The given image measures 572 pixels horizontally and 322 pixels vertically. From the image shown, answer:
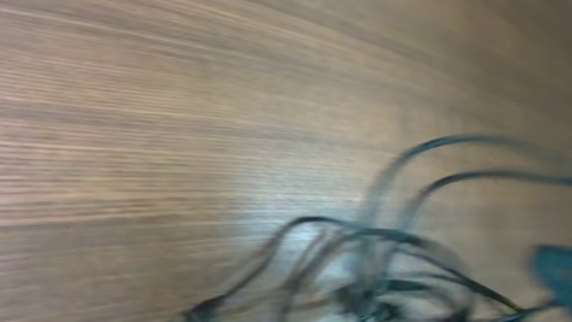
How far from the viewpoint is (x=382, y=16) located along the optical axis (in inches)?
17.32

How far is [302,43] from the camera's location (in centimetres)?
37.2

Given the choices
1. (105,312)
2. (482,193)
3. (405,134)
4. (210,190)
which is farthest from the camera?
(482,193)

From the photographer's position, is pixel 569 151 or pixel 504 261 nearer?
pixel 504 261

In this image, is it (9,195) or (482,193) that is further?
(482,193)

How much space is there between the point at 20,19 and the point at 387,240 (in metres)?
0.30

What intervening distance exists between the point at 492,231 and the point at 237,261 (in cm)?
33.5

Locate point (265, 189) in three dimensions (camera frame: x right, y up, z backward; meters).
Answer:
(-0.014, -0.020, -0.329)

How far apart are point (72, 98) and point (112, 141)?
2.9cm

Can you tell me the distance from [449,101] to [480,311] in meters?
0.23

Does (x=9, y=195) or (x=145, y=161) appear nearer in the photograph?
(x=9, y=195)

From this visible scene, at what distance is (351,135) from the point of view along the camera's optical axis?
390mm

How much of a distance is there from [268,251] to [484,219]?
298mm

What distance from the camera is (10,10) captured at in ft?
0.84

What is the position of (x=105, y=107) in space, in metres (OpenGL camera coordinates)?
(-0.100, 0.030, -0.275)

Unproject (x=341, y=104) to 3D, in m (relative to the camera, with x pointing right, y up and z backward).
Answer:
(0.048, 0.048, -0.388)

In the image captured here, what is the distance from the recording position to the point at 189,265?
0.29 m

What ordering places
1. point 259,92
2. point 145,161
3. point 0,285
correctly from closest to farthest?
1. point 0,285
2. point 145,161
3. point 259,92

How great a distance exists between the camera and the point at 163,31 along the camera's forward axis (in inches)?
11.92

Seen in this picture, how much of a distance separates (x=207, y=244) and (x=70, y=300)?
3.15 inches

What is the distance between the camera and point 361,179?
1.276 feet

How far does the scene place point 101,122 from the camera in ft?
0.89

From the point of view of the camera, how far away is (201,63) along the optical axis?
315 millimetres
